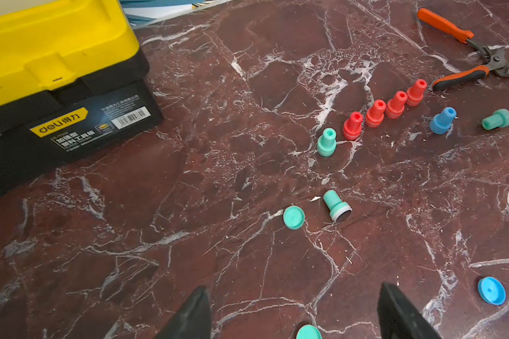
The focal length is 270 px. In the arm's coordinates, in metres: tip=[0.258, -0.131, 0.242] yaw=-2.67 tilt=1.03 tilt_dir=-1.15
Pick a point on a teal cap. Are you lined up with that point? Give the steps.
Teal cap: pixel (307, 336)
Spot straight below the gripper: (276, 314)
Offset right in the image ≈ 0.033 m
Offset up in the image ≈ -0.018 m
Image right, in the arm's axes = (cos(yaw), sin(yaw)) = (cos(-2.67), sin(-2.67)) = (-0.891, -0.454)
Image up, in the arm's axes = (-sin(yaw), cos(yaw)) = (0.454, -0.891)
Move = offset right × image right + offset up × image up = 0.033 × (-0.891, -0.454) + (-0.018) × (0.454, -0.891) = (-0.038, 0.001) m
Target = tip + move = (0.258, -0.131) + (-0.038, 0.001) = (0.220, -0.130) m
Distance to move = √((-0.038)² + 0.001²) = 0.038 m
Lined up (within 0.02 m)? 0.038 ≥ 0.02, so no
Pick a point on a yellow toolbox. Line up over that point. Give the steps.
Yellow toolbox: pixel (28, 64)
Spot straight below the gripper: (276, 314)
Offset right in the image ≈ -0.227 m
Offset up in the image ≈ 0.173 m
Image right, in the arm's axes = (cos(yaw), sin(yaw)) = (cos(-2.67), sin(-2.67)) = (-0.891, -0.454)
Image up, in the arm's axes = (-sin(yaw), cos(yaw)) = (0.454, -0.891)
Move = offset right × image right + offset up × image up = -0.227 × (-0.891, -0.454) + 0.173 × (0.454, -0.891) = (0.281, -0.051) m
Target = tip + move = (0.258, -0.131) + (0.281, -0.051) = (0.539, -0.182) m
Distance to move = √(0.281² + (-0.051)²) = 0.286 m
Lined up before the move (within 0.02 m)? 0.286 ≥ 0.02, so no
